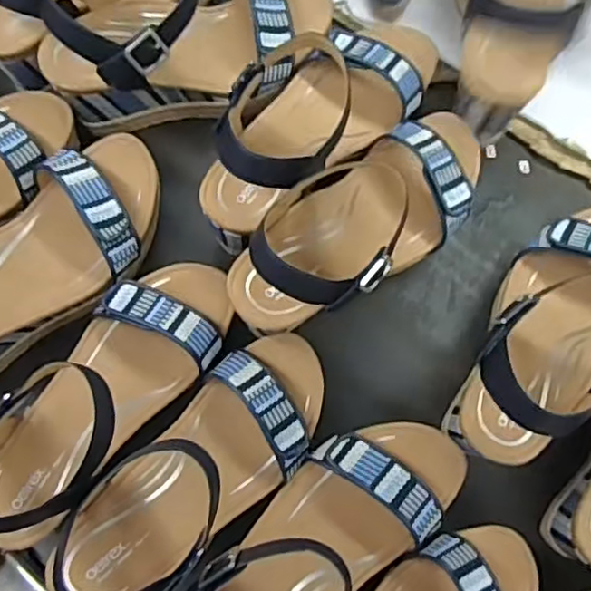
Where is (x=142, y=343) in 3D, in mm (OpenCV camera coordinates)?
(-119, 38, 471)

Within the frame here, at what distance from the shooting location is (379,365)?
0.51m

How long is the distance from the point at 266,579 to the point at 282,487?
0.07m

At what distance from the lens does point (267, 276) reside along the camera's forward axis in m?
0.40

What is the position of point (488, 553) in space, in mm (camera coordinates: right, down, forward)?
(131, 180, 428)

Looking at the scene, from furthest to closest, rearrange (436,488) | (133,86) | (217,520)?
1. (133,86)
2. (436,488)
3. (217,520)

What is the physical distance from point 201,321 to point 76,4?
26.4 cm

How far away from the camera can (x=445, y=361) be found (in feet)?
1.70

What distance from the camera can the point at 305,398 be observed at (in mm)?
452

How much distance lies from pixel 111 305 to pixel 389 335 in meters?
0.23

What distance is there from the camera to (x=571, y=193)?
1.901 ft

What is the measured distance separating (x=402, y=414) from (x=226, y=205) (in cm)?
21.0

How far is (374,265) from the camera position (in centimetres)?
41.5

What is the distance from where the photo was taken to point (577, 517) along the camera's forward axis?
40.7 centimetres

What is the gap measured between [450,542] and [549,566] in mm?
103

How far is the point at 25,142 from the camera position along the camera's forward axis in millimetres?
475

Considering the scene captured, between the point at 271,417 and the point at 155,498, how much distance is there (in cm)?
9.5

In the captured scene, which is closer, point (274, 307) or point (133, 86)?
point (274, 307)

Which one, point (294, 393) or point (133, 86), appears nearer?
point (294, 393)

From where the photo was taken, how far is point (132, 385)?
1.524ft

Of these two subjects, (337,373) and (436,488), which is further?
(337,373)

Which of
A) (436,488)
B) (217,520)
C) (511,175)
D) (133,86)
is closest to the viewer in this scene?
(217,520)

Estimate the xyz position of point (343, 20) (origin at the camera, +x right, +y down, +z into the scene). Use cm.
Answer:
(3.7, -24.4, 62.1)
